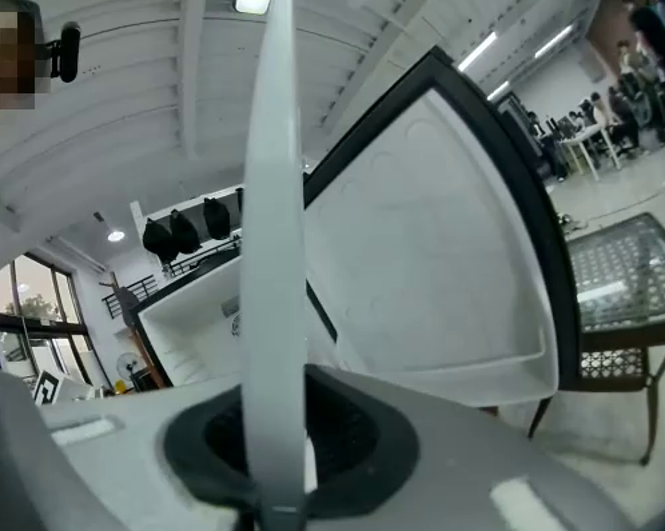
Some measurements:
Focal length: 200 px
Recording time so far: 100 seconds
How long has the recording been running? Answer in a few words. 100 seconds
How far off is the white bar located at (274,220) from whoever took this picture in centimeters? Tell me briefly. That's 7.7 cm.
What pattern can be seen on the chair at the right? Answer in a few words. A woven lattice pattern
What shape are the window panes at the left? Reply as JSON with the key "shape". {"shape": "rectangular"}
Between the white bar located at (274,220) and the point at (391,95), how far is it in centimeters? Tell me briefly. approx 24.6 cm
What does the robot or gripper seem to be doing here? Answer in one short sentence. It seems to be opening or closing the door of a white, fridge-like appliance.
